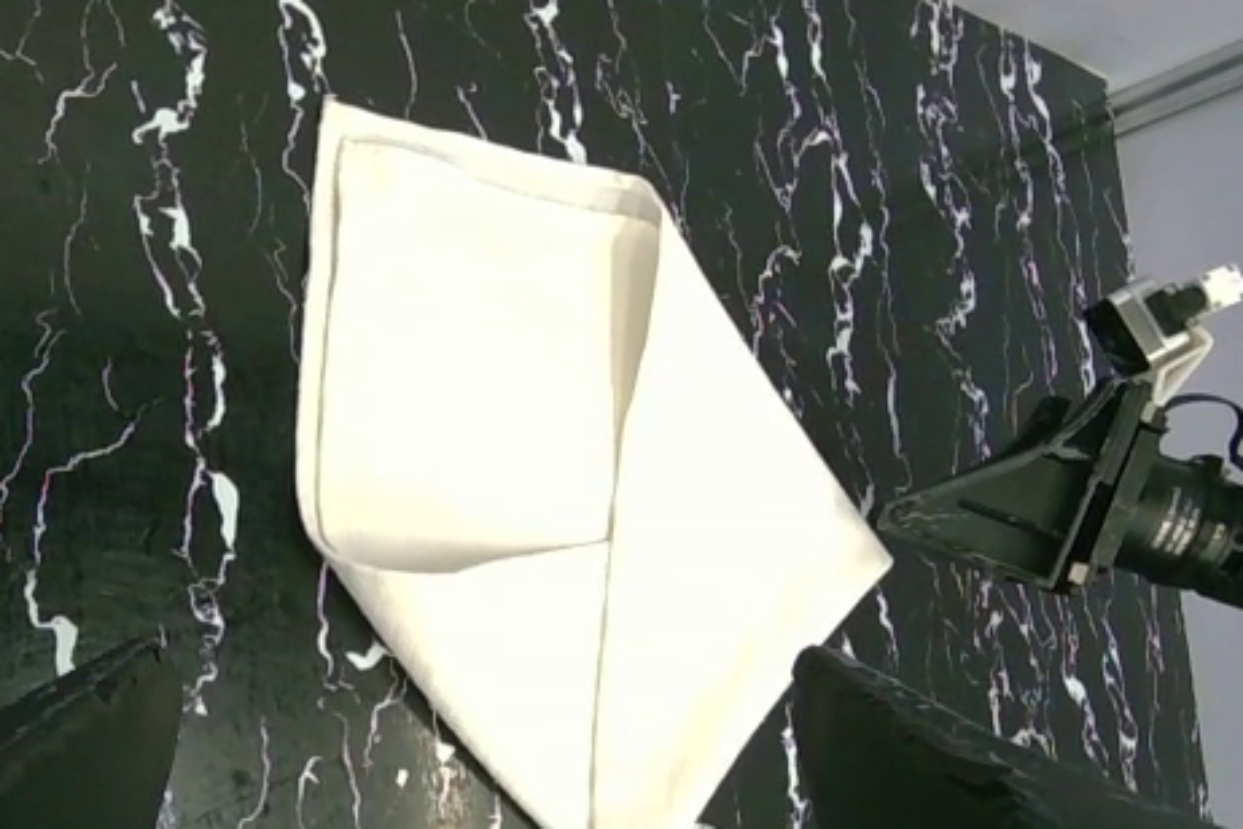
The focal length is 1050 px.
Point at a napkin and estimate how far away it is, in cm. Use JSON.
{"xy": [563, 491], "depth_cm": 45.7}
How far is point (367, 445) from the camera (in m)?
0.405
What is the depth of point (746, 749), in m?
0.512
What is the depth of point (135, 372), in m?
0.359
